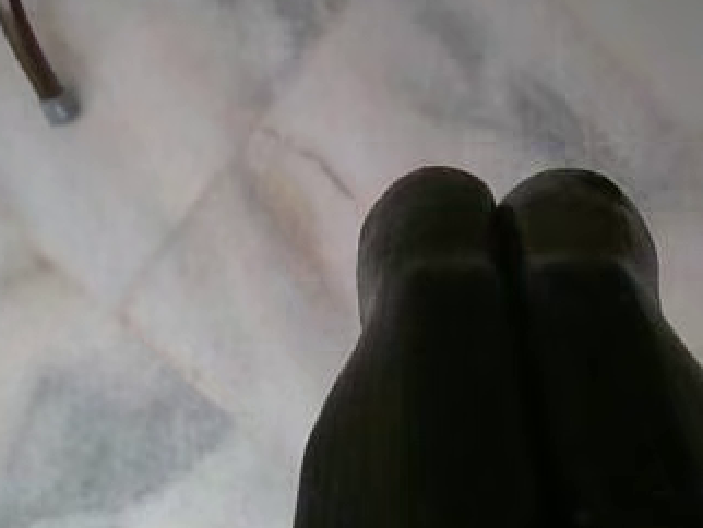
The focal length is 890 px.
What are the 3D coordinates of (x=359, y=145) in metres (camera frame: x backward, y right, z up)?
(-0.693, 0.007, 0.092)

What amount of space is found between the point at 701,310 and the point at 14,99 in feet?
1.94

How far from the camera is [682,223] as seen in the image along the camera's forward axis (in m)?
0.62

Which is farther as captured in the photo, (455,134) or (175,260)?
(175,260)

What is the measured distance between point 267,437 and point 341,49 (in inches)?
12.09

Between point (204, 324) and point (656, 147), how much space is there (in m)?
0.37

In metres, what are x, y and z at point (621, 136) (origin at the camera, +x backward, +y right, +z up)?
(-0.632, 0.196, 0.092)

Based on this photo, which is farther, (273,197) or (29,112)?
(29,112)

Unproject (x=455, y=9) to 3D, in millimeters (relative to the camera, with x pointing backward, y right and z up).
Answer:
(-671, 80, 195)

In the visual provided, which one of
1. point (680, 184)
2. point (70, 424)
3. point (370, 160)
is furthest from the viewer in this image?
point (70, 424)

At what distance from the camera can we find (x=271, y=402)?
2.351ft

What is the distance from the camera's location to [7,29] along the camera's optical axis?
70.6 centimetres

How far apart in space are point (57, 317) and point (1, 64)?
0.745 feet

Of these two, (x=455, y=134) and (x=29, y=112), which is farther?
(x=29, y=112)

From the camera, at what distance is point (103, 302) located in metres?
0.76

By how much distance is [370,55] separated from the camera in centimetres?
69.1

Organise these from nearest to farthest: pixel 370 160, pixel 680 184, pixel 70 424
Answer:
pixel 680 184 < pixel 370 160 < pixel 70 424

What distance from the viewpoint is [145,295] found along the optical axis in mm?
750

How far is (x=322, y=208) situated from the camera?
2.306ft

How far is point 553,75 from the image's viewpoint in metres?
0.65

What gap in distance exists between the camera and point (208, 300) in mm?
732

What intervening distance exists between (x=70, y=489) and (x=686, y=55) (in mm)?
592

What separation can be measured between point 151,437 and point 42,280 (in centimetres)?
16.2
